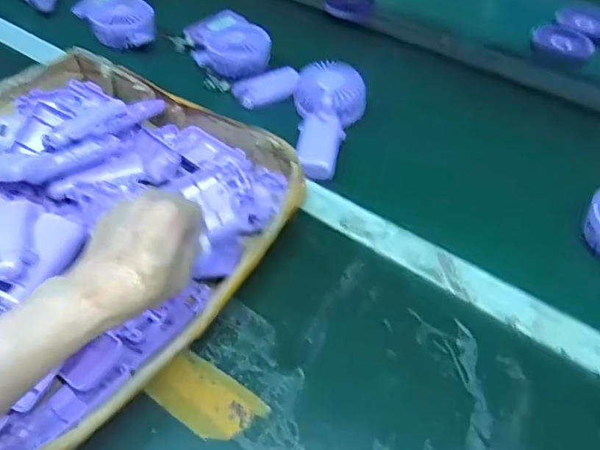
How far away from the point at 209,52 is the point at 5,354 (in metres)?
0.555

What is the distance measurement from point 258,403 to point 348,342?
0.308 ft

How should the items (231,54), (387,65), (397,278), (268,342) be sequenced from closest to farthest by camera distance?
(268,342) → (397,278) → (231,54) → (387,65)

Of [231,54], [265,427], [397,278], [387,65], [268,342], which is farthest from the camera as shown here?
[387,65]

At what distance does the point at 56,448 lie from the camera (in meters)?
0.353

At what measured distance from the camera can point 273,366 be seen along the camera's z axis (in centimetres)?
44.3

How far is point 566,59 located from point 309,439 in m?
0.728

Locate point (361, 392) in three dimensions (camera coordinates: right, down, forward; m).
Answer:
(0.049, 0.135, 0.430)

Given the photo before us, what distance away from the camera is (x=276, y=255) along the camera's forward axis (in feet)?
1.694

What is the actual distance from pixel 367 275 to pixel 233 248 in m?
0.130

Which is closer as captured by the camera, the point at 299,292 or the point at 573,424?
the point at 573,424

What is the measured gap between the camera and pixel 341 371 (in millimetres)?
442

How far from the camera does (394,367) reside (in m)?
0.447

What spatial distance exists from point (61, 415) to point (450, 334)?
323 millimetres

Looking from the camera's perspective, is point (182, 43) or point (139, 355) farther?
point (182, 43)

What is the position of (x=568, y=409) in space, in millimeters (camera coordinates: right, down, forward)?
(213, 146, 424)

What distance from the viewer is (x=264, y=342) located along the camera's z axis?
1.503 ft

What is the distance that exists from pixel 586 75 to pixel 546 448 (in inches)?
24.72

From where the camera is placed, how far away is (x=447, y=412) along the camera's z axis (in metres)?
0.422

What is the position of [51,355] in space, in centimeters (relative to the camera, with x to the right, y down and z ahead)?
(-13.9, 7.3, 29.9)

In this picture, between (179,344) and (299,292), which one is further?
(299,292)

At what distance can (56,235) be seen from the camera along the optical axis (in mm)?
465

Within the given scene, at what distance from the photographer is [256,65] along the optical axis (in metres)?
0.767
